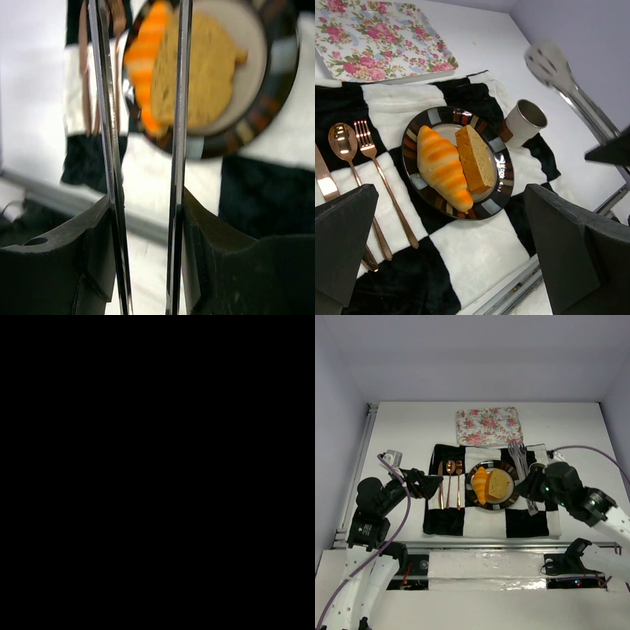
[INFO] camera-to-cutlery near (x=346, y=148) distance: 36 centimeters.
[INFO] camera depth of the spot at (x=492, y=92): 62 centimeters.
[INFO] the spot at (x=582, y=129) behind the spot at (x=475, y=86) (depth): 20 centimeters.
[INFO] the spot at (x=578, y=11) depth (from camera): 78 centimeters.
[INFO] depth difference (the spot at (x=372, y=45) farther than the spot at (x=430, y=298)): 18 centimeters.
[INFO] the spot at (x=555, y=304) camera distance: 10 centimeters.
